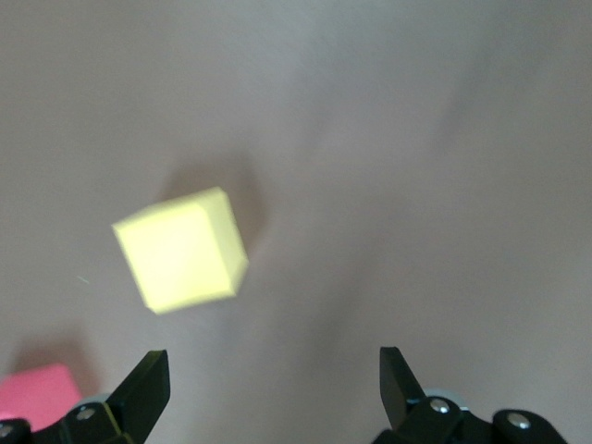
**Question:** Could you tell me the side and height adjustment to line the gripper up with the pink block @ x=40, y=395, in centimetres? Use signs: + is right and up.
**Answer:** [-22.0, -11.3]

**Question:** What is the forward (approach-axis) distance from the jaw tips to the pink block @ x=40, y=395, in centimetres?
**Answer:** 14.6

